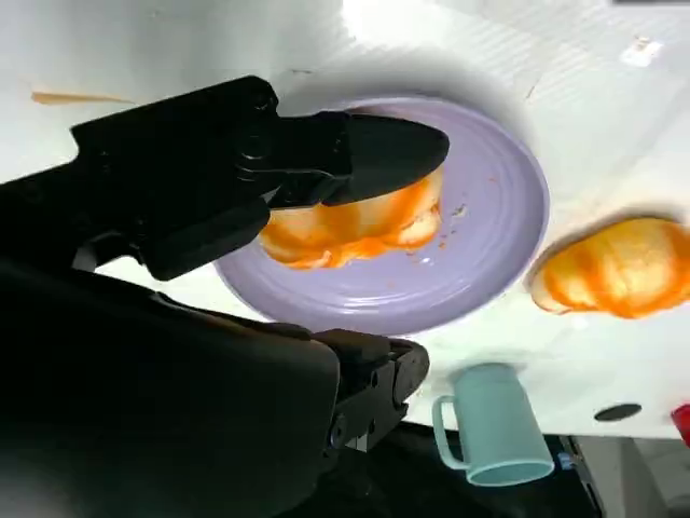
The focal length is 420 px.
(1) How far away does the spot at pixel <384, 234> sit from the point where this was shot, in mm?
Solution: 223 mm.
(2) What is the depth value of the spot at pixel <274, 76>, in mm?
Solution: 198 mm.
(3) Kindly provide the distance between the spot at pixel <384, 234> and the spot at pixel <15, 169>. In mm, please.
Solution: 198 mm.
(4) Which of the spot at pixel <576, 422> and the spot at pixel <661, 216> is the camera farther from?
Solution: The spot at pixel <576, 422>.
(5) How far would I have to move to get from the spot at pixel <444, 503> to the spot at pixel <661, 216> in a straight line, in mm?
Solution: 661 mm.
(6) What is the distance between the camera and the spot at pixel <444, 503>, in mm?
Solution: 750 mm.
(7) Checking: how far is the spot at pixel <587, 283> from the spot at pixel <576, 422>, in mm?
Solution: 346 mm.
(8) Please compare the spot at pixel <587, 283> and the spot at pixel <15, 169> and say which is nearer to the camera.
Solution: The spot at pixel <15, 169>.
